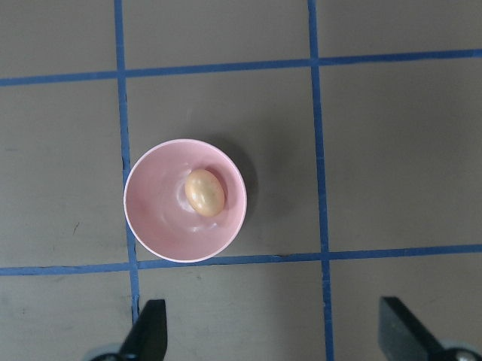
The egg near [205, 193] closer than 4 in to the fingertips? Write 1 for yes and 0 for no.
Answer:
0
